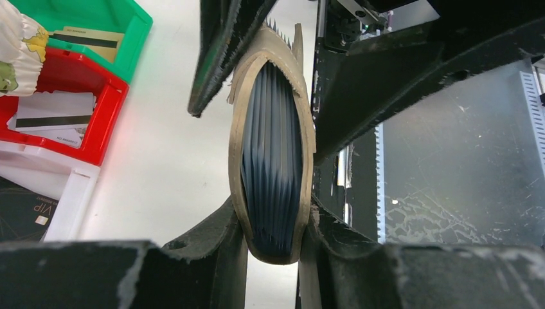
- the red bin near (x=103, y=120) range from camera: 350 millimetres
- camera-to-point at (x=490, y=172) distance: 498 millimetres
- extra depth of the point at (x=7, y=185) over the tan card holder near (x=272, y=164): 232 millimetres
